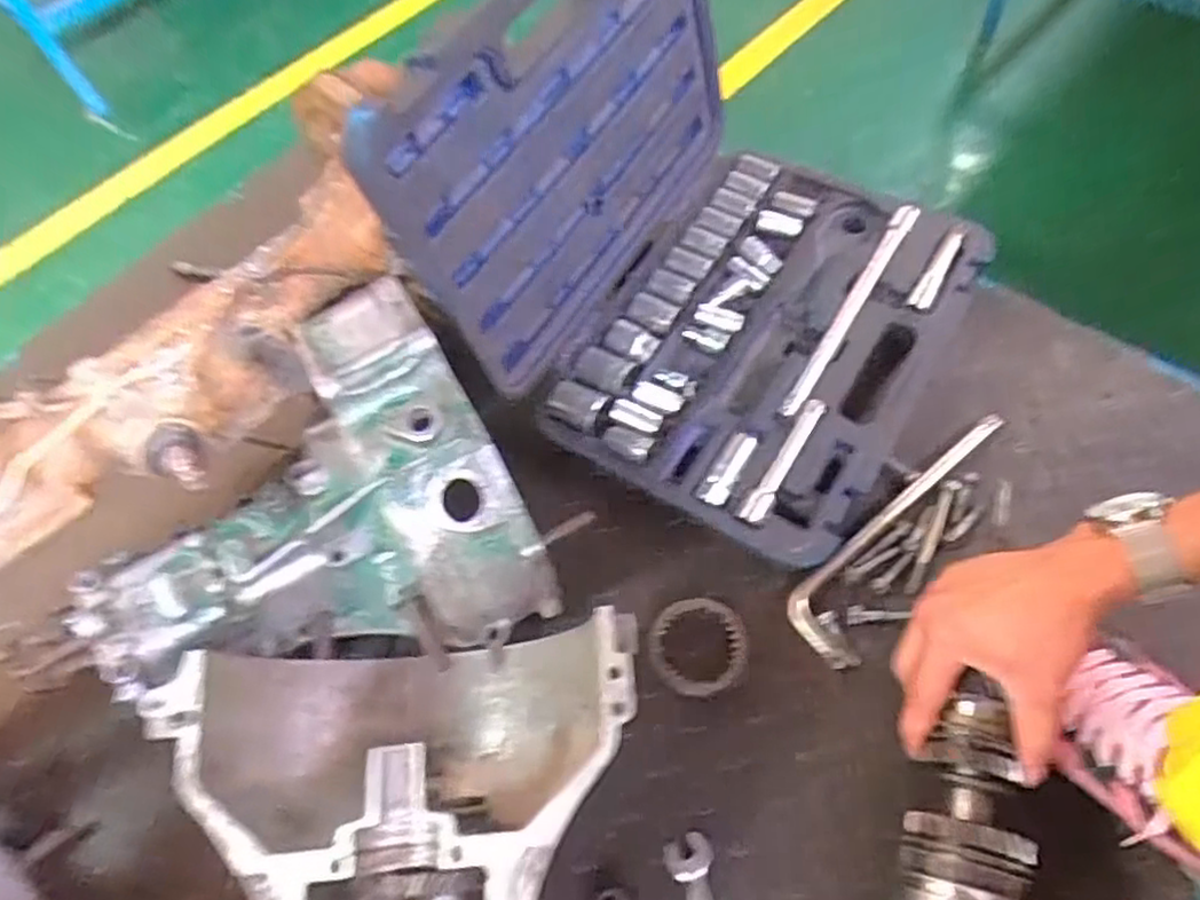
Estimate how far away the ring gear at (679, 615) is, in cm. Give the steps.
Opposite edges: (697, 597), (697, 698)
Physical size ≈ 7.5 cm
Size in pixels = 698 − 597 = 101 px
Focal length ≈ 780 px
Distance from the camera = focal length × physical size ÷ size in pixels = 780 × 7.5 ÷ 101 = 57.9 cm
